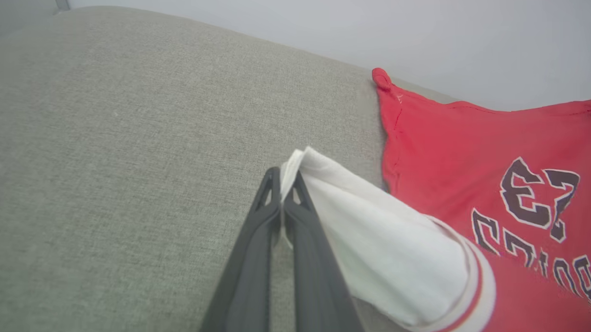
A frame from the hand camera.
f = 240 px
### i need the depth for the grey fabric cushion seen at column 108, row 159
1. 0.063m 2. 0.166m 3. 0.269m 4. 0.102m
2

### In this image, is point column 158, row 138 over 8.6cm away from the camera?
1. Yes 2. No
1

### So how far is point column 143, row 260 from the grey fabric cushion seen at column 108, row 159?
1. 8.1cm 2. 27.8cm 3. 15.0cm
1

